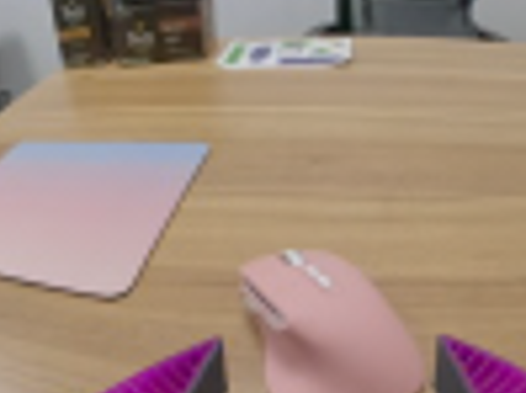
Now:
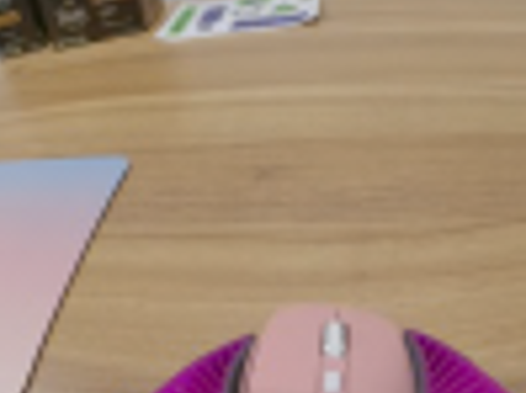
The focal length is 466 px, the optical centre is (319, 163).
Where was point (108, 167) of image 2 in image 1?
[193, 149]
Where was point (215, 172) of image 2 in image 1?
[279, 157]
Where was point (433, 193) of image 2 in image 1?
[438, 176]
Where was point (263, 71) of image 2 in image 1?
[308, 95]
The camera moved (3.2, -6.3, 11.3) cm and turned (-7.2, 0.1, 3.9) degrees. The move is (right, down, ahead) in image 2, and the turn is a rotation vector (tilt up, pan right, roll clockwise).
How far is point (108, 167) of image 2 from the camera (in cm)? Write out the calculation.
In image 1: (193, 149)
Lens distortion: too large to triangulate
Depth ≈ 32.5 cm
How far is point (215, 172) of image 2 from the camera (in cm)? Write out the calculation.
In image 1: (279, 157)
Lens distortion: small
Corrected for the turn = (279, 157) rotated by (7.2, -0.1, -3.9) degrees = (275, 101)
Disparity in y = 101 − 172 = -71 px
Pixels from centre = 101 − 163 = -62 px
Depth = (focal length × move down − pixels from centre × move ahead) ÷ disparity = (466 × (-6.3) − (-62) × 11.3) ÷ (-71) = (-2935.8 − (-700.6)) ÷ (-71) = -2235.2 ÷ (-71) = 31.5 cm
